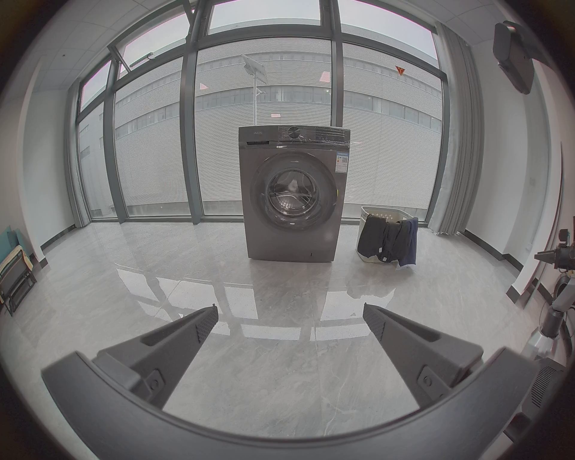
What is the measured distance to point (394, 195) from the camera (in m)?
1.60

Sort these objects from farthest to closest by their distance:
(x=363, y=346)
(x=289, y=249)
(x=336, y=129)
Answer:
1. (x=289, y=249)
2. (x=336, y=129)
3. (x=363, y=346)

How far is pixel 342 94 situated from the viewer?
107.1 centimetres

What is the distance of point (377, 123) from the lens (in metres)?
1.28

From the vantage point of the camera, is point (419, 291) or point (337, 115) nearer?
point (419, 291)

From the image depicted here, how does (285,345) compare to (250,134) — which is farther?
(250,134)

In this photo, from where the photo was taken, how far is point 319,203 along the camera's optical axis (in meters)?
0.86

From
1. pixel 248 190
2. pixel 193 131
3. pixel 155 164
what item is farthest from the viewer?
pixel 155 164

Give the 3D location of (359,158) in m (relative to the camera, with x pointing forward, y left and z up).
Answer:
(1.456, -0.757, 0.746)

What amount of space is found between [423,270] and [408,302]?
1.379 feet

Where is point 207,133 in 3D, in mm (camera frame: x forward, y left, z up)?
(1348, 822, 1006)

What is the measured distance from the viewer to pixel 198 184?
158.0 cm

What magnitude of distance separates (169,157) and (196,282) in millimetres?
1525

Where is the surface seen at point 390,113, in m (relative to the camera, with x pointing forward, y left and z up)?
(1.220, -1.091, 1.232)

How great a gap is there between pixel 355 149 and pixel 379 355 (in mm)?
1676

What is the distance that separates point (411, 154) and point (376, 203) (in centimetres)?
73.1

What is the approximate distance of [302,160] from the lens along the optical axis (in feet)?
2.53

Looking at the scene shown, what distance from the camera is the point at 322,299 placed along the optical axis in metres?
0.76

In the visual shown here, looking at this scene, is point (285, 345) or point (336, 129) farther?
point (336, 129)

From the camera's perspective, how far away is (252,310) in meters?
0.70

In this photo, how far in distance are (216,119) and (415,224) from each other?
76.95 inches

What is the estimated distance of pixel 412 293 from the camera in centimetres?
74.6

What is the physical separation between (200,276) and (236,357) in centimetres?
57.1
